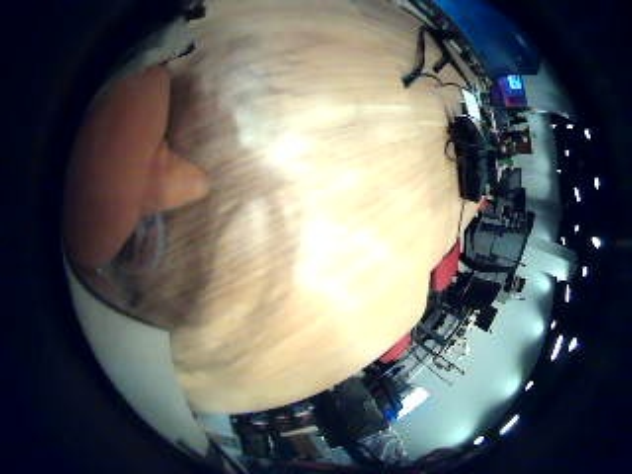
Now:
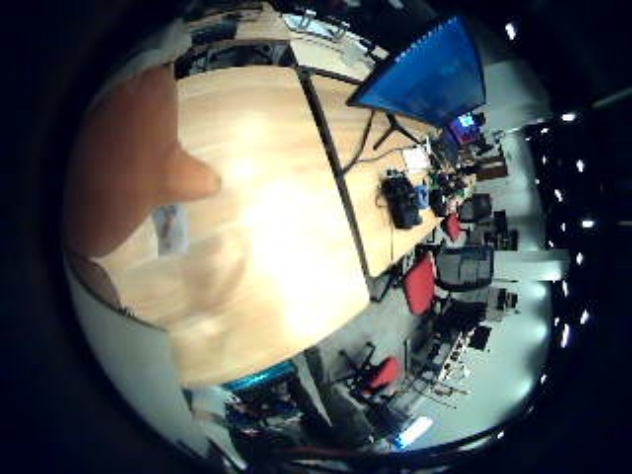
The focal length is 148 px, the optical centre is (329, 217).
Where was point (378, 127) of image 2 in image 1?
[431, 49]
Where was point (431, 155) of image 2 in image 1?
[482, 107]
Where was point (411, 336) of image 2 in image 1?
[423, 307]
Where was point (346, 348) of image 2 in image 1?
hidden
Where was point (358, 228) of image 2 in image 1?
hidden
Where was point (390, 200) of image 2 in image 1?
[462, 152]
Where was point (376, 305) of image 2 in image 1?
hidden
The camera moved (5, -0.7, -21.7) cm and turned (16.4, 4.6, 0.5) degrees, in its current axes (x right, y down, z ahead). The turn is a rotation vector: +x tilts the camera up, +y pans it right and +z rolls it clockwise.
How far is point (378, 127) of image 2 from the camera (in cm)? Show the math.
In image 1: (431, 49)
Lens distortion: too large to triangulate
Depth ≈ 54.4 cm
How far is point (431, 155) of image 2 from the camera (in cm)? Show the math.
In image 1: (482, 107)
Lens distortion: too large to triangulate
Depth ≈ 78.7 cm
